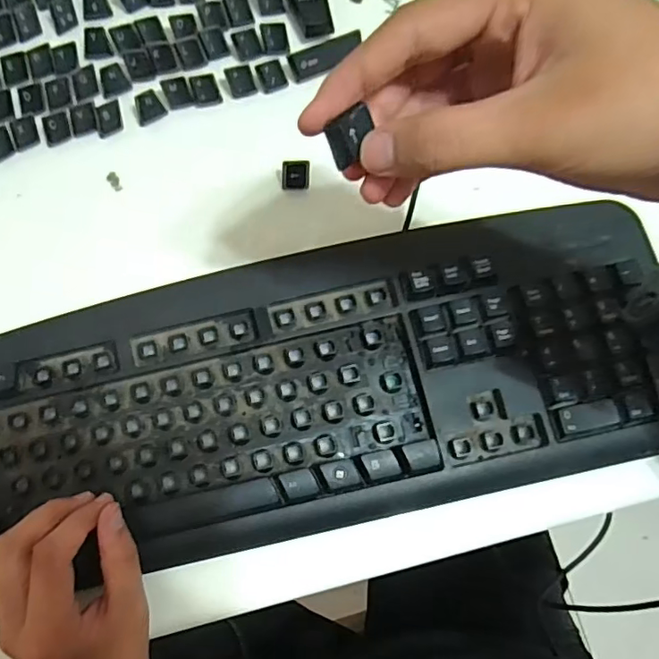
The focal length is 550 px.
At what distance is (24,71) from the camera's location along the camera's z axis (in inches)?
15.16

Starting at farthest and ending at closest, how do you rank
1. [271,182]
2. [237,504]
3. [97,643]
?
[271,182]
[237,504]
[97,643]

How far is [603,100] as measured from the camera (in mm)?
194

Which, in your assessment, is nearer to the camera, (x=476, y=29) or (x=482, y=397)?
(x=476, y=29)

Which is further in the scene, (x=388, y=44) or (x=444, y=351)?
(x=444, y=351)

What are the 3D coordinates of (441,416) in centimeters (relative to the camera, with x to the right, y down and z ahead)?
(6.3, 5.4, 32.8)

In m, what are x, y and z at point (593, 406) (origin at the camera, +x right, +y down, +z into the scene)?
(0.148, 0.049, 0.336)

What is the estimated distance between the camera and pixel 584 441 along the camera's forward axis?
0.33 meters

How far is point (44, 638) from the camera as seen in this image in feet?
0.68

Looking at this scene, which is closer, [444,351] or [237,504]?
[237,504]

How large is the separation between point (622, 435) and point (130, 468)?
11.28 inches

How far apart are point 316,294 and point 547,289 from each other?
0.13 m

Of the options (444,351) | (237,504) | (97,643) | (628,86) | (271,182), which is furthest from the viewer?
(271,182)

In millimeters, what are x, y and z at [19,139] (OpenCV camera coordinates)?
(-209, -123, 369)

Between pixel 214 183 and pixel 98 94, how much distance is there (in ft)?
0.33

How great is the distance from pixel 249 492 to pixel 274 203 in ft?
0.62

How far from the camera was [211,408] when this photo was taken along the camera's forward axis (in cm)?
31.8

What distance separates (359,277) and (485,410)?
110 mm

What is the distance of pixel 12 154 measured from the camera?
0.37 m

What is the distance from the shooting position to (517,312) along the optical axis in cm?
34.4

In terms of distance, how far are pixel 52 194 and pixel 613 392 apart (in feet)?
1.22

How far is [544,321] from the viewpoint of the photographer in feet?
1.13

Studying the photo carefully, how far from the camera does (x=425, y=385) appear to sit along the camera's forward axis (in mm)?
331
